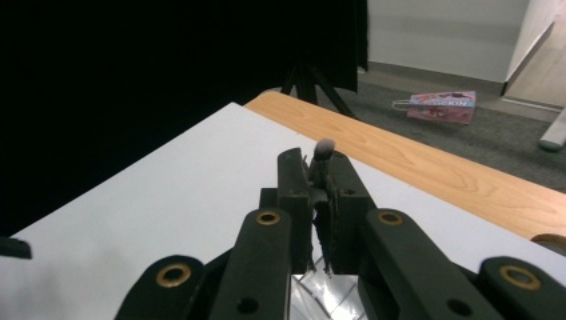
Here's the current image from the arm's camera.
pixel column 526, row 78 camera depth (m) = 1.55
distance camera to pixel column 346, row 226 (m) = 0.08
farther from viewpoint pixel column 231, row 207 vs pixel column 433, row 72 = pixel column 433, row 72
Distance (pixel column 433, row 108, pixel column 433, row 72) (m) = 0.35
